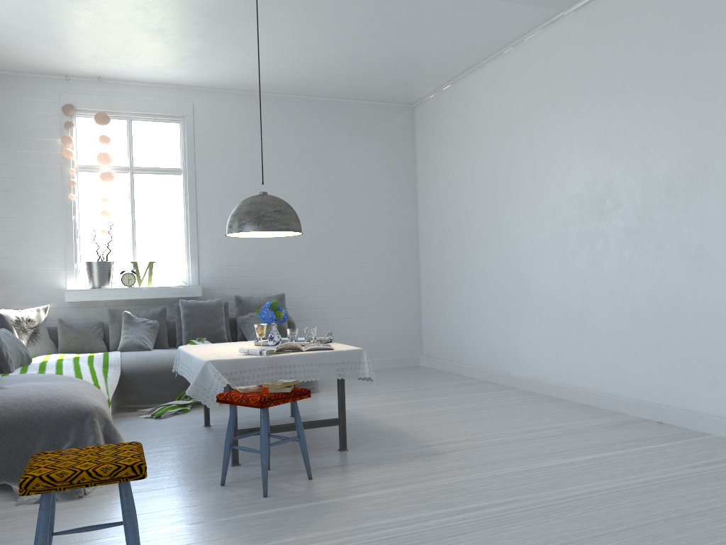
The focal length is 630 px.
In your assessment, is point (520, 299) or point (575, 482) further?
point (520, 299)

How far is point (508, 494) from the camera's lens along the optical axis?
3.46 m

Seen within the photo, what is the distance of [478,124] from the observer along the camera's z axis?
736 cm

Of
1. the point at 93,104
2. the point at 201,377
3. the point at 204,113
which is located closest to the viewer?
the point at 201,377

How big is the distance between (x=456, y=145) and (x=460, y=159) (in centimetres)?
21

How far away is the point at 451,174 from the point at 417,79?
1.25 m

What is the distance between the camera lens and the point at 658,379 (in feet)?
16.6

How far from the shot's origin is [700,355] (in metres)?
4.68

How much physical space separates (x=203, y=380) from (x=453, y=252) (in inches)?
180

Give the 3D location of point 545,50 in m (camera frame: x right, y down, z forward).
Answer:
(1.80, -2.31, 6.21)

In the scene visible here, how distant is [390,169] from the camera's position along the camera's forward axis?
8.77 m

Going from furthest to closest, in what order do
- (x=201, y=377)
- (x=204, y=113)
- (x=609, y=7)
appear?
(x=204, y=113) → (x=609, y=7) → (x=201, y=377)

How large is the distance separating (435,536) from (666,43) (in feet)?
13.6

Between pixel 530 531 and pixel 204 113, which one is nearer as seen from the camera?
pixel 530 531

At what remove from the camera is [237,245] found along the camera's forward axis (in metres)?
7.96

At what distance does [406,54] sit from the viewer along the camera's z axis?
22.7ft

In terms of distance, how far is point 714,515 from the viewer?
3060mm

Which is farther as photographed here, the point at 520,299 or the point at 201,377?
the point at 520,299

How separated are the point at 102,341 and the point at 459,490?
4793mm

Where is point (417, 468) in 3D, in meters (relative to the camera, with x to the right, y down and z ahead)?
(0.34, 1.17, 3.99)

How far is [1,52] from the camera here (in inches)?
255

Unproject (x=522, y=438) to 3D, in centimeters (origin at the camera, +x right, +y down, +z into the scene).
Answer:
(118, 114, 464)

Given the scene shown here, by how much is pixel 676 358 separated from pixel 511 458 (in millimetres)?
1728
